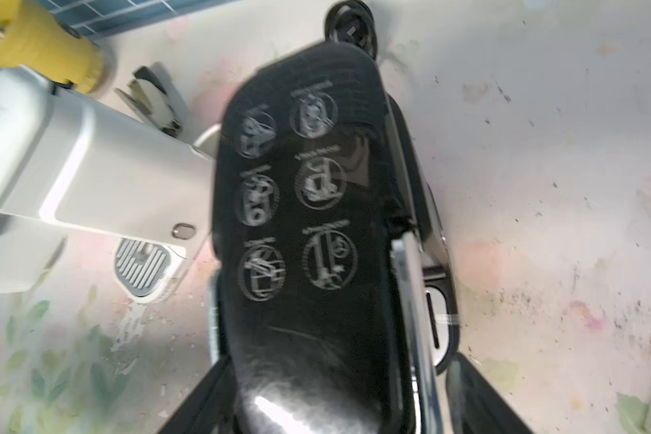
Work out where to send the fingers, relative to themselves, to reach the black coffee machine near (304,209). Reply in plain English.
Using the gripper's own axes, the move from the fingertips to the black coffee machine near (304,209) is 12 mm left, 18 mm up and 55 mm forward.
